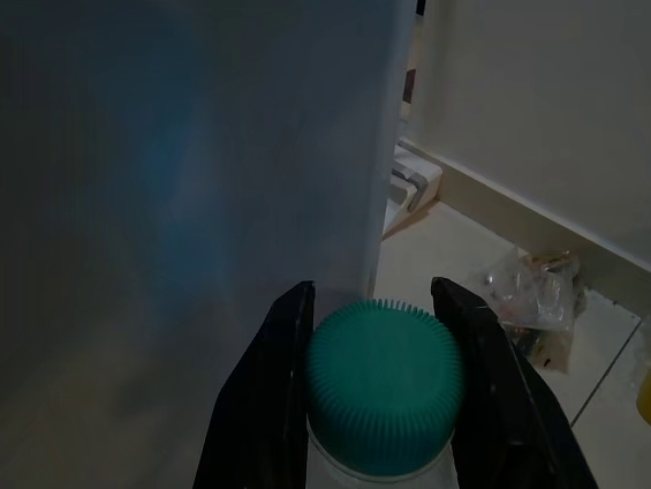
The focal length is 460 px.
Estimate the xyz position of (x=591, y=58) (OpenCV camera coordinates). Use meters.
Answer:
(0.378, -0.265, 0.640)

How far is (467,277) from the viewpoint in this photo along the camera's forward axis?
31.40 inches

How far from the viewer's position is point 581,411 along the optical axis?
0.640m

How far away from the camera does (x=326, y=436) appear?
0.074 metres

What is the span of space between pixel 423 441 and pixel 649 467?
2.333ft

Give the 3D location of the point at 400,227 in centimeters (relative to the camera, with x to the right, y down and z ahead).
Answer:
(14.2, -3.2, 87.7)

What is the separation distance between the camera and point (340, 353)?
3.08 inches

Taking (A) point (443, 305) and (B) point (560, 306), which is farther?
(B) point (560, 306)

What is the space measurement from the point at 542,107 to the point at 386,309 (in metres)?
0.757

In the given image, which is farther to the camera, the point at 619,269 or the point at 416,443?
the point at 619,269

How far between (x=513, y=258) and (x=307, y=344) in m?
0.692

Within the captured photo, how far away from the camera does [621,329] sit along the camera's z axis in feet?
2.411

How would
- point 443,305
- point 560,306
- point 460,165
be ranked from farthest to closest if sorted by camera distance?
point 460,165 > point 560,306 > point 443,305

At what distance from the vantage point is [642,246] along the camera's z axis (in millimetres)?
719

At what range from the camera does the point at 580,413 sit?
639 mm

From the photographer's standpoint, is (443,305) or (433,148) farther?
(433,148)

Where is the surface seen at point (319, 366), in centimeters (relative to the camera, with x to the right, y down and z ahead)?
(-0.1, 2.0, 7.7)

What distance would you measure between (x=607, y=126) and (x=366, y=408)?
2.478 ft

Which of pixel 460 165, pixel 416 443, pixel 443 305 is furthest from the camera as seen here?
pixel 460 165

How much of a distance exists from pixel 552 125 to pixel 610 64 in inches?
4.78

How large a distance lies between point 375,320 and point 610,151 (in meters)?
0.753

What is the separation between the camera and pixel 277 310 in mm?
88

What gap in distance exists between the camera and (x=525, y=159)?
78.6cm
